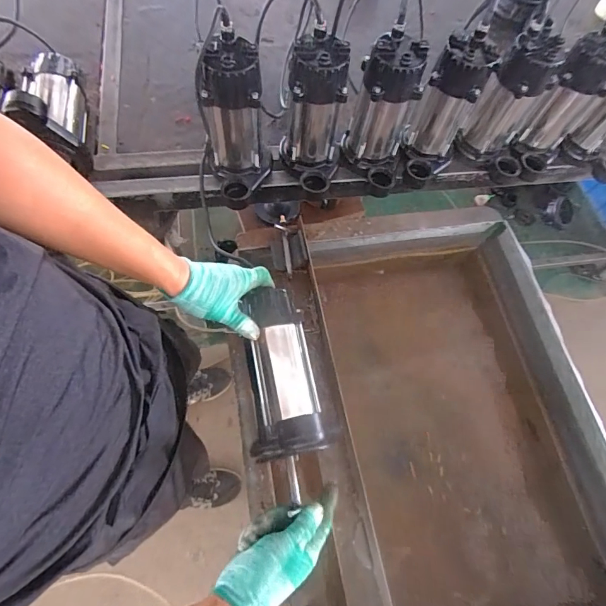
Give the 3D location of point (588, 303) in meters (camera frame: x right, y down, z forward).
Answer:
(1.169, 0.000, 1.519)

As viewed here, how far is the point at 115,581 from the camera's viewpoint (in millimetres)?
959

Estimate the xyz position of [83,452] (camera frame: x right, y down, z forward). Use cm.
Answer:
(-17.8, 12.2, 31.6)

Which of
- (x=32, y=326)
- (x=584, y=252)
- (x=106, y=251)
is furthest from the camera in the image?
(x=584, y=252)

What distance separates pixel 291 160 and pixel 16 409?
1.987 feet

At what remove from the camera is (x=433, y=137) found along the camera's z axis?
0.73 meters

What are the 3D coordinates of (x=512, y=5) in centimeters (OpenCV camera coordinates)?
(53.8, -76.4, 94.0)

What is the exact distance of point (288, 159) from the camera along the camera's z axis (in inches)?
28.51

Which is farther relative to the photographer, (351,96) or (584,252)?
(584,252)

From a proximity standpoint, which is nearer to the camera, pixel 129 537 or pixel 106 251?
pixel 106 251

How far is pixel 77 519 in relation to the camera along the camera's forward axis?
1.135ft

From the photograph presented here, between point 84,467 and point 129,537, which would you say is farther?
point 129,537

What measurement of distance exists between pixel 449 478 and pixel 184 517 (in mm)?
869

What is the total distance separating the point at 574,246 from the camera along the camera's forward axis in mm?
1502

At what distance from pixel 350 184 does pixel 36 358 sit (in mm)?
634

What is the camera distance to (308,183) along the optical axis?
0.74 m

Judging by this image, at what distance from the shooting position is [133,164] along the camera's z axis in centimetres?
72.5

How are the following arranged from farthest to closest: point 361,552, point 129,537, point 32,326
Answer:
1. point 361,552
2. point 129,537
3. point 32,326

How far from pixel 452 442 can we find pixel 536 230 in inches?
51.91

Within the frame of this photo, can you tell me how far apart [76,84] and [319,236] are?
529 millimetres

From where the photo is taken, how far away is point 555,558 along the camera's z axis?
678 mm

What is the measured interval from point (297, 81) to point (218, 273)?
325 mm

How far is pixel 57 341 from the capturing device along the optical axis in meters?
0.29
